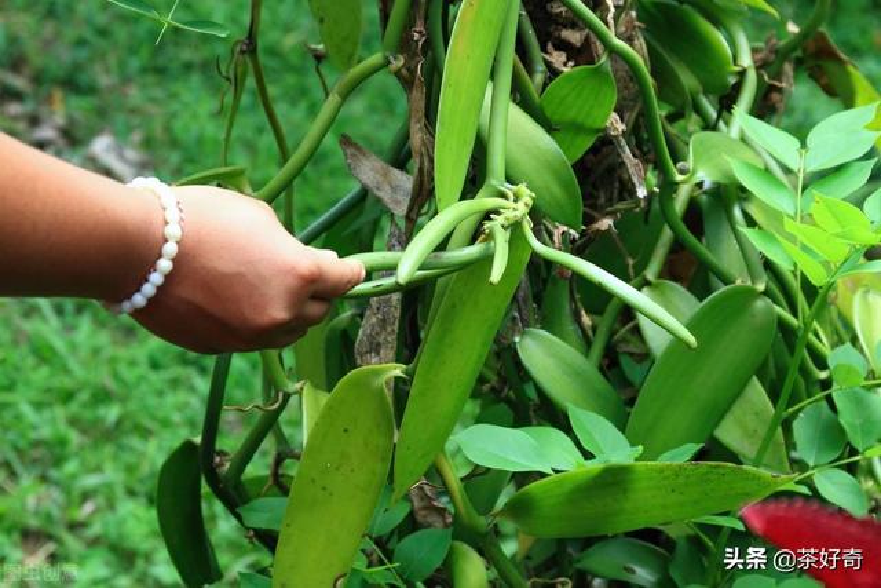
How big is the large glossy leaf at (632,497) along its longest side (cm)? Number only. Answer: 14.4
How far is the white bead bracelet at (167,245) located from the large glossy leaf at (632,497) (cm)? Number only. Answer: 26.4
